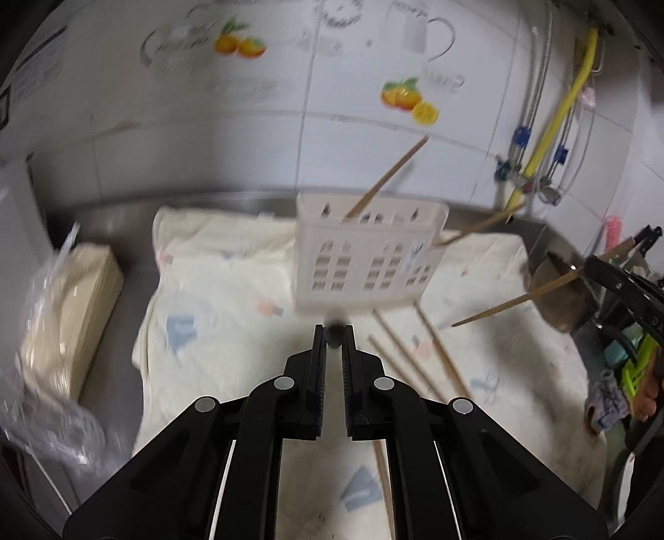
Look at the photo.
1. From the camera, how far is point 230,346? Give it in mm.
268 millimeters.
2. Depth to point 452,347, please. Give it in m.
0.317 meters.
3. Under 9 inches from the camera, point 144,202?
No.
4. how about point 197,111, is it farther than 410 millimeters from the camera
No.
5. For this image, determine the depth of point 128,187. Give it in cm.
28.1 centimeters.
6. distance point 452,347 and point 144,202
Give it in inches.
18.9 inches.
